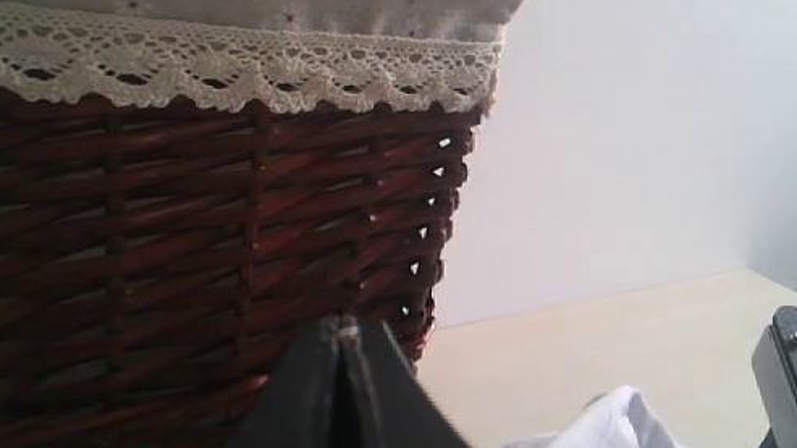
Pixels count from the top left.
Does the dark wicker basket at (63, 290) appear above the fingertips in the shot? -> Yes
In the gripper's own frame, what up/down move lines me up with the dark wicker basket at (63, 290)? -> Down by 4.4 cm
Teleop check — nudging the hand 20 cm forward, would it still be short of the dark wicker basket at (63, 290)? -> No
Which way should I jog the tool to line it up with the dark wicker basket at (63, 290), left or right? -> left
